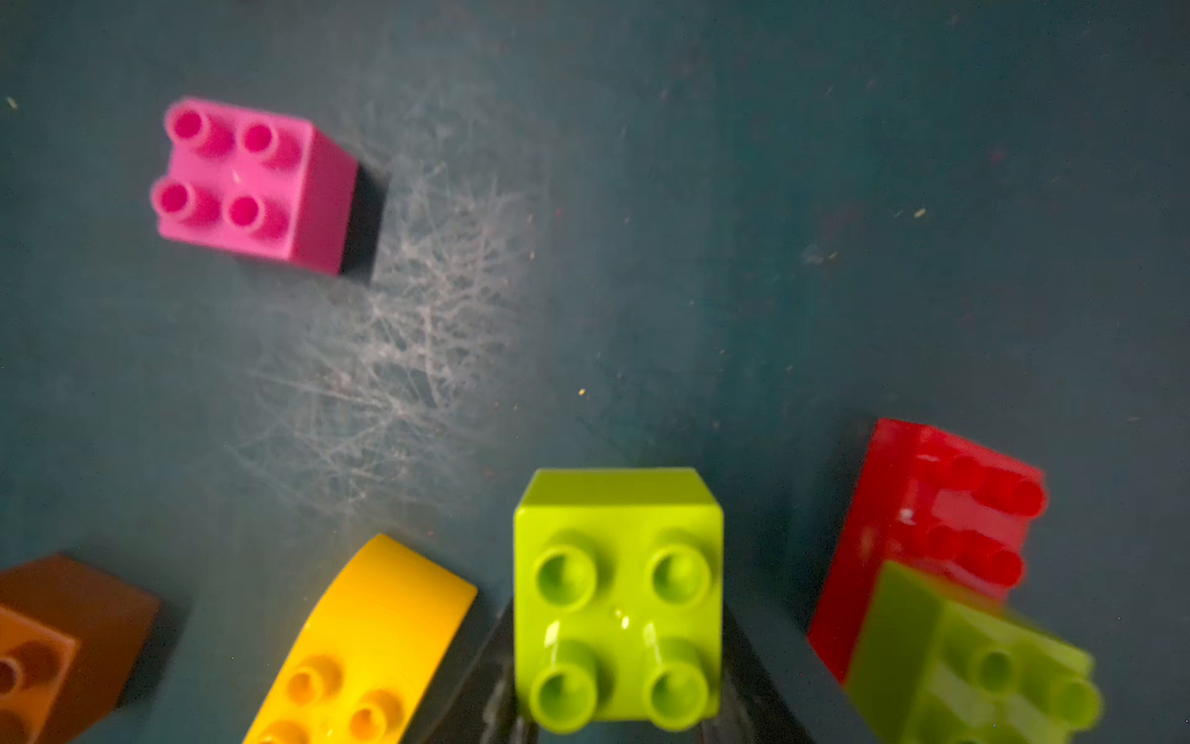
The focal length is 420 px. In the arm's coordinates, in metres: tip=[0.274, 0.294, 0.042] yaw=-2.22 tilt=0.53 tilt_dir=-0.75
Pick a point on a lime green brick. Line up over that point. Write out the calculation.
Lime green brick: at (617, 600)
Where the gripper would land: (606, 603)
Offset right in the image ≈ 0.000 m
Offset up in the image ≈ 0.014 m
Image right, in the arm's axes = (cos(yaw), sin(yaw)) = (cos(-2.22), sin(-2.22)) = (-0.605, -0.797)
Image up, in the arm's axes = (-sin(yaw), cos(yaw)) = (0.797, -0.605)
Move = offset right * image right + offset up * image up = 0.000 * (-0.605, -0.797) + 0.014 * (0.797, -0.605) = (0.011, -0.008) m
Target = tip + move = (0.274, 0.294) + (0.011, -0.008) = (0.285, 0.286) m
Length of the move = sqrt(0.011^2 + (-0.008)^2) = 0.014 m
Lined up already (within 0.02 m)? 0.014 < 0.02, so yes
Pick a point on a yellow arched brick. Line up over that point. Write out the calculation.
Yellow arched brick: at (379, 636)
Where the gripper would land: (606, 603)
Offset right in the image ≈ -0.054 m
Offset up in the image ≈ -0.011 m
Image right, in the arm's axes = (cos(yaw), sin(yaw)) = (cos(-2.22), sin(-2.22)) = (-0.605, -0.797)
Image up, in the arm's axes = (-sin(yaw), cos(yaw)) = (0.797, -0.605)
Move = offset right * image right + offset up * image up = -0.054 * (-0.605, -0.797) + (-0.011) * (0.797, -0.605) = (0.024, 0.050) m
Target = tip + move = (0.274, 0.294) + (0.024, 0.050) = (0.298, 0.344) m
Length of the move = sqrt(0.024^2 + 0.050^2) = 0.055 m
Lined up already (within 0.02 m)? 0.055 >= 0.02, so no
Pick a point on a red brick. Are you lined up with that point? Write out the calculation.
Red brick: at (934, 515)
Where the gripper would land: (606, 603)
Offset right in the image ≈ 0.081 m
Offset up in the image ≈ 0.017 m
Image right, in the arm's axes = (cos(yaw), sin(yaw)) = (cos(-2.22), sin(-2.22)) = (-0.605, -0.797)
Image up, in the arm's axes = (-sin(yaw), cos(yaw)) = (0.797, -0.605)
Move = offset right * image right + offset up * image up = 0.081 * (-0.605, -0.797) + 0.017 * (0.797, -0.605) = (-0.035, -0.075) m
Target = tip + move = (0.274, 0.294) + (-0.035, -0.075) = (0.239, 0.219) m
Length of the move = sqrt((-0.035)^2 + (-0.075)^2) = 0.083 m
Lined up (within 0.02 m)? 0.083 >= 0.02, so no
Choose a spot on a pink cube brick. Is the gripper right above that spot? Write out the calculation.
Pink cube brick: at (251, 183)
Where the gripper would land: (606, 603)
Offset right in the image ≈ -0.087 m
Offset up in the image ≈ 0.091 m
Image right, in the arm's axes = (cos(yaw), sin(yaw)) = (cos(-2.22), sin(-2.22)) = (-0.605, -0.797)
Image up, in the arm's axes = (-sin(yaw), cos(yaw)) = (0.797, -0.605)
Move = offset right * image right + offset up * image up = -0.087 * (-0.605, -0.797) + 0.091 * (0.797, -0.605) = (0.125, 0.014) m
Target = tip + move = (0.274, 0.294) + (0.125, 0.014) = (0.399, 0.308) m
Length of the move = sqrt(0.125^2 + 0.014^2) = 0.126 m
Lined up (within 0.02 m)? 0.126 >= 0.02, so no
